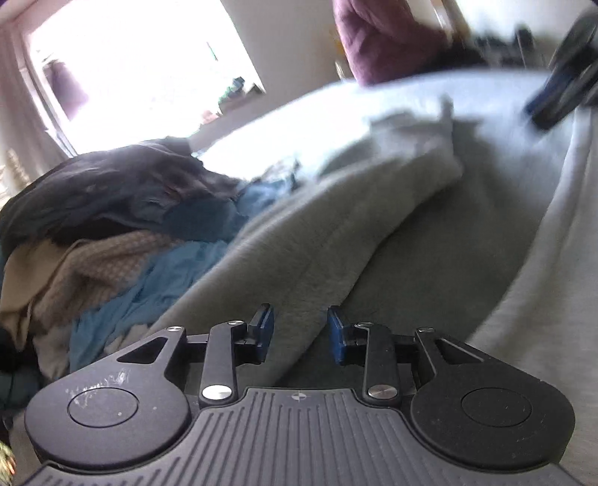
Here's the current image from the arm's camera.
point [216, 135]-point [214, 85] closer to camera ... point [216, 135]
point [403, 172] observed depth ... 19 cm
greater camera distance (point [210, 79], point [217, 154]) ... point [210, 79]
spatial distance point [214, 85] to point [210, 79] ... 9 cm
point [290, 80] camera distance ... 195 cm
point [217, 154] ↔ point [290, 80] distance ... 136 cm
